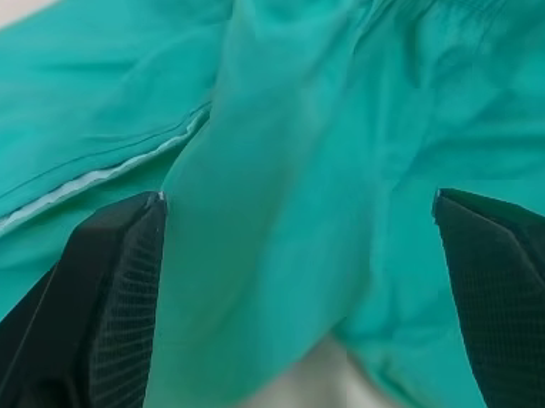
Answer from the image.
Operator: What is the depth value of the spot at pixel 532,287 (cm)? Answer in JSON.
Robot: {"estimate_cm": 7.2}
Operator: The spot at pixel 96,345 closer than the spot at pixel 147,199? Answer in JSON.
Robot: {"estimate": true}
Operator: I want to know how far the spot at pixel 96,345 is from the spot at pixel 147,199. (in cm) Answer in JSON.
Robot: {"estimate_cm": 3.2}
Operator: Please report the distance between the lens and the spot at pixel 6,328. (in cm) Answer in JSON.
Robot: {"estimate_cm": 6.6}
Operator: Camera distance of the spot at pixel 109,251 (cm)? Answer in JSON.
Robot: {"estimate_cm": 7.4}
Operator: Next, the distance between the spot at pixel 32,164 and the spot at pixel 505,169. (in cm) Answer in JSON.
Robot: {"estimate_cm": 13.8}
